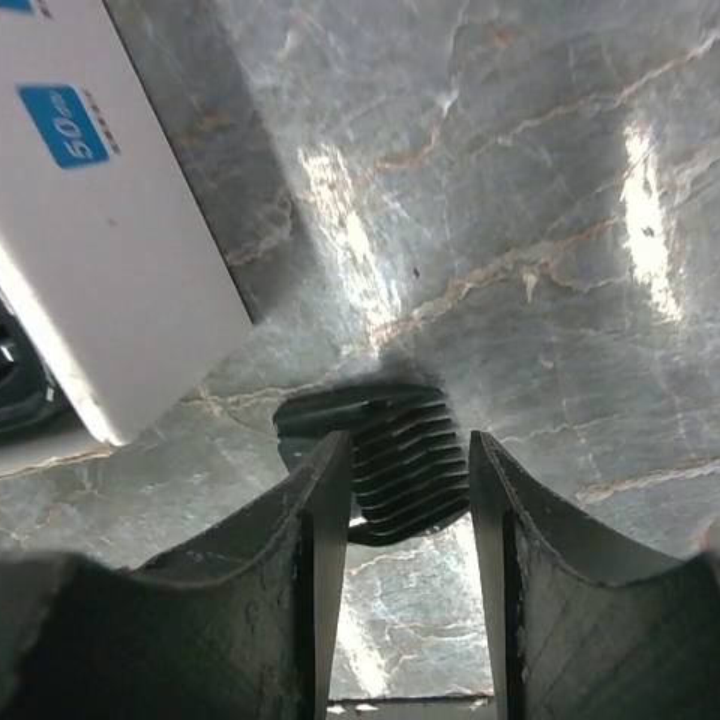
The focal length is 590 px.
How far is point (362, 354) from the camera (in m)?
0.163
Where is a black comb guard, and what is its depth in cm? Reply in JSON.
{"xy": [393, 480], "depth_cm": 16.8}
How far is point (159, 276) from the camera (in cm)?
13.1
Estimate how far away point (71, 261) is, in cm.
10.9
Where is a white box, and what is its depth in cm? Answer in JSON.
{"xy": [108, 255], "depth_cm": 11.8}
